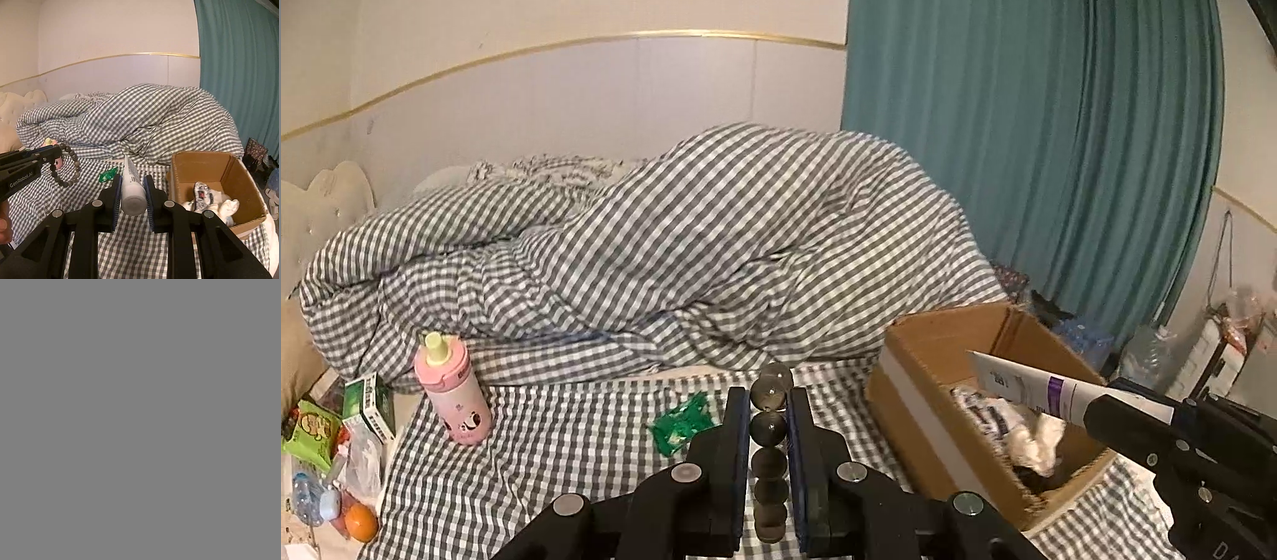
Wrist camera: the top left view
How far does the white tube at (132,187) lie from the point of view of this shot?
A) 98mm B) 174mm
A
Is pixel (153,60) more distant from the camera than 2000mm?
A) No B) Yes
A
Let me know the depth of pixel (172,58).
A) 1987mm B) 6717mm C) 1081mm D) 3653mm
C
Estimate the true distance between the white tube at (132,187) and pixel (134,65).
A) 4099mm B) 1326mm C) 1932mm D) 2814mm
B
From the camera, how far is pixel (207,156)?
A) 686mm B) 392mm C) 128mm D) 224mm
B
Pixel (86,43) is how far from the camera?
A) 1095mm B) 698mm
A
